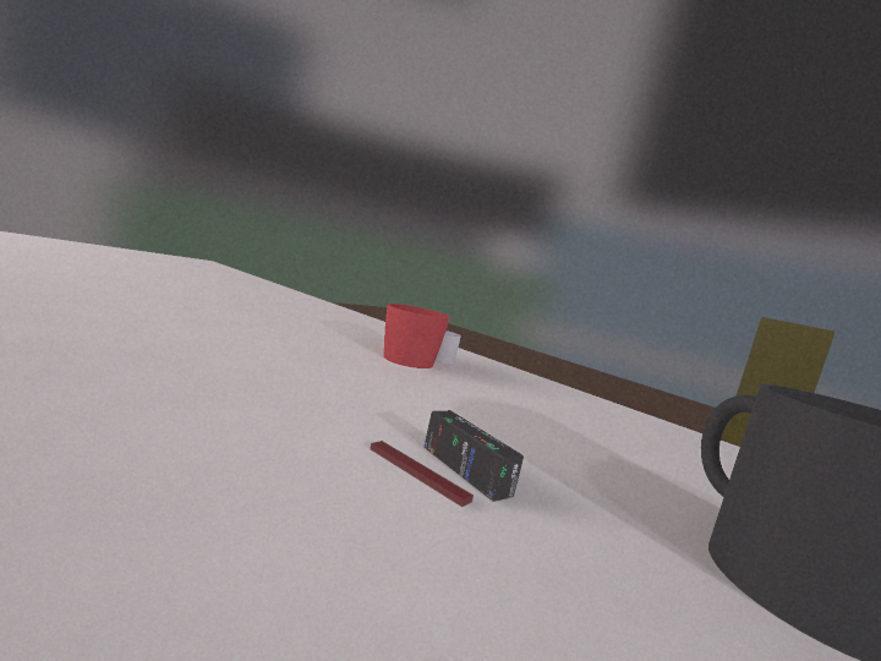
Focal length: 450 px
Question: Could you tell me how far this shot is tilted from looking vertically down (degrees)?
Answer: 82

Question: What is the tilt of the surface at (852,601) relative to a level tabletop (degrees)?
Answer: 90

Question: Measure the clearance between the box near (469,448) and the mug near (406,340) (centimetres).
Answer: 19

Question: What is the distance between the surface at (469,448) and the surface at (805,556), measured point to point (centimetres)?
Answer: 15

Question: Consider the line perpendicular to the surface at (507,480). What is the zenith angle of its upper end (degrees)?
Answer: 90

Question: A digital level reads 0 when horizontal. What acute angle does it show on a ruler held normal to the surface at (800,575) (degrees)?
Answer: 0

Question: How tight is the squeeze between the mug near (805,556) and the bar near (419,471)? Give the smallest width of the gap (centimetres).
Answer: 12

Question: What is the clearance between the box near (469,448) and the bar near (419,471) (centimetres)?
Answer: 1

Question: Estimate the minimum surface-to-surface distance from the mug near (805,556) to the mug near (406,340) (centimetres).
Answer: 27

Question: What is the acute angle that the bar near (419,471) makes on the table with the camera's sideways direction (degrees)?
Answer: 40

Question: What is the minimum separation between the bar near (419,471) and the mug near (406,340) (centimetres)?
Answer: 21

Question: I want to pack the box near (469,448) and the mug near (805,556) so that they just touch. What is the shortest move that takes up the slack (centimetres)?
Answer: 10

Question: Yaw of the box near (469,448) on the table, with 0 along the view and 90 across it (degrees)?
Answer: 39

